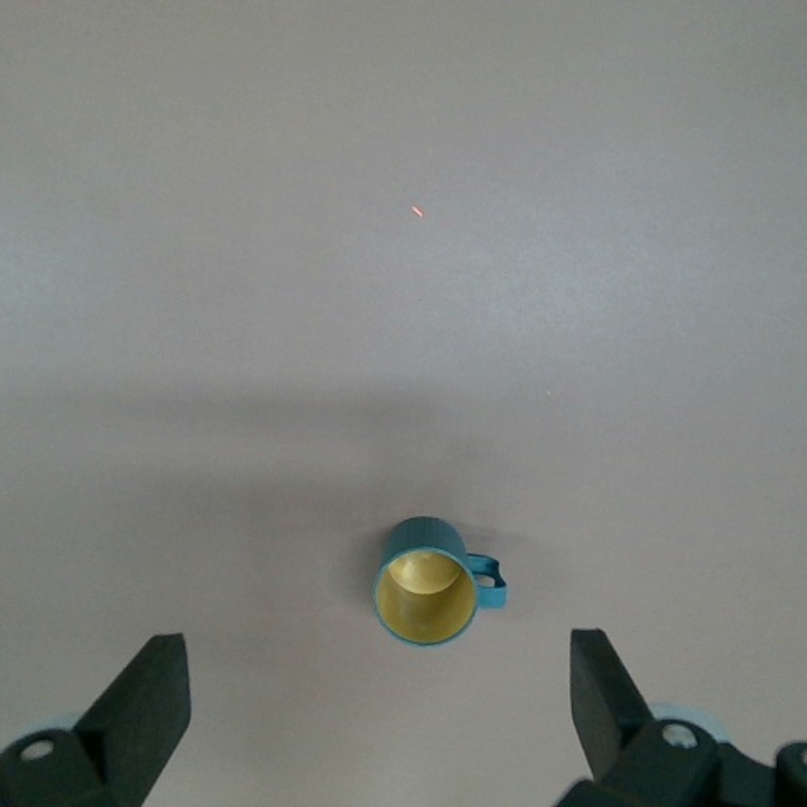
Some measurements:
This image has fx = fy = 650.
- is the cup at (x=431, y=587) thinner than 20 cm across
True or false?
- True
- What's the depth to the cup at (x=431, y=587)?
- 58.9 cm
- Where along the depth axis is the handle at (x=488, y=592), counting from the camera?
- 51.4 cm
